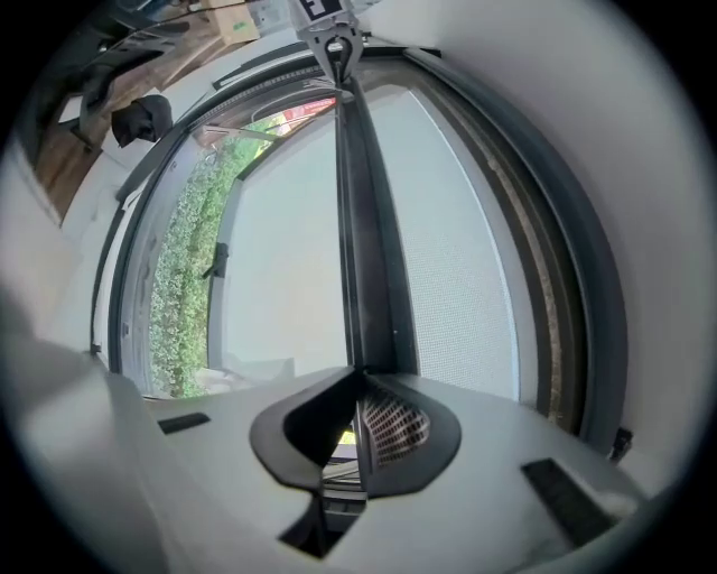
Question: Need depth of the surface at (291,211) from the camera. (Unit: centimeters) A rough figure will do.
Answer: Somewhere near 40 centimeters.

Question: what is distance between the surface at (271,148) and the surface at (328,296)
(Unit: centimeters) A rough figure will do.
Answer: Around 62 centimeters, point to point.

Question: Check: the surface at (446,299) nearer than 9 centimeters to camera?
Answer: No

